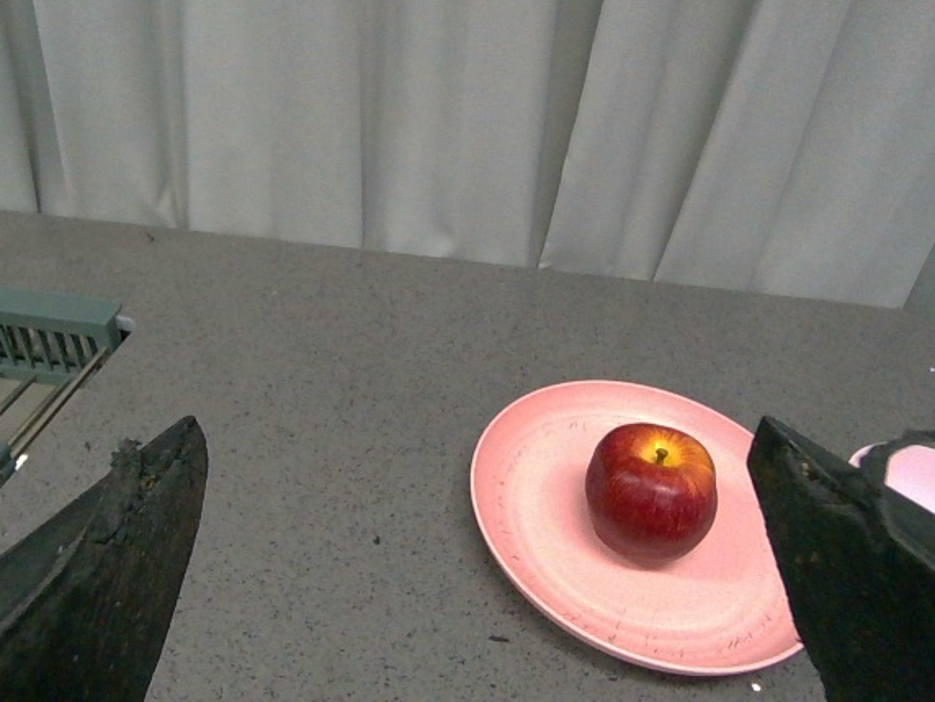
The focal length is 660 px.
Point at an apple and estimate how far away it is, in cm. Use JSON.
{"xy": [649, 472], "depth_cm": 37.3}
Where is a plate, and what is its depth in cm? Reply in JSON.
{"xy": [708, 612], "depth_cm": 37.9}
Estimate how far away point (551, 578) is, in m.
0.390
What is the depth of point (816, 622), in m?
0.084
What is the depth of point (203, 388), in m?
0.531
